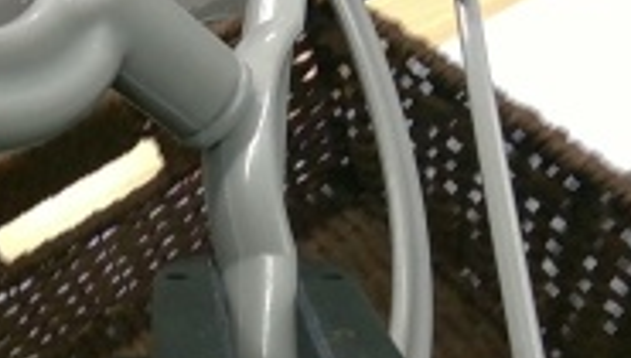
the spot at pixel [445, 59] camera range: 28 cm
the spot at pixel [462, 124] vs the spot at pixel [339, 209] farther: The spot at pixel [339, 209]
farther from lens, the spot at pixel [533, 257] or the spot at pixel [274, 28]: The spot at pixel [533, 257]
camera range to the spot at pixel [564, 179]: 25 cm
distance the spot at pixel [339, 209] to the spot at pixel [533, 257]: 12 cm
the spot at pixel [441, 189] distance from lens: 32 cm
